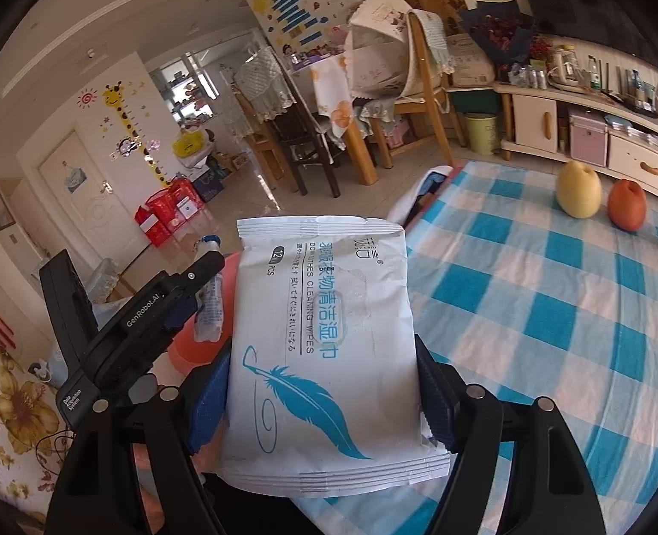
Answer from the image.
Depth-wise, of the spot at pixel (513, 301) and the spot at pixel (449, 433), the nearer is the spot at pixel (449, 433).
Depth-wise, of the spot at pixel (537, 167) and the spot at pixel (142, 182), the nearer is the spot at pixel (537, 167).
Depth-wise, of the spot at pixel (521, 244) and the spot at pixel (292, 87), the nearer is the spot at pixel (521, 244).
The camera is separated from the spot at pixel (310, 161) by 59.1in.
